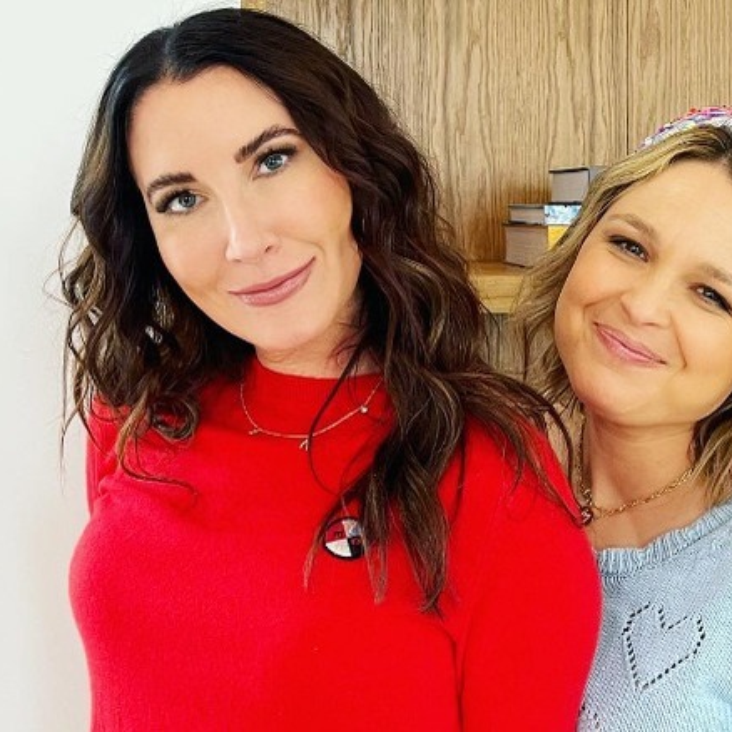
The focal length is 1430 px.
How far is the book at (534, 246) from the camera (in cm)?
179.8
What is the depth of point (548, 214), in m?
1.72
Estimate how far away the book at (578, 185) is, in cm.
178.9
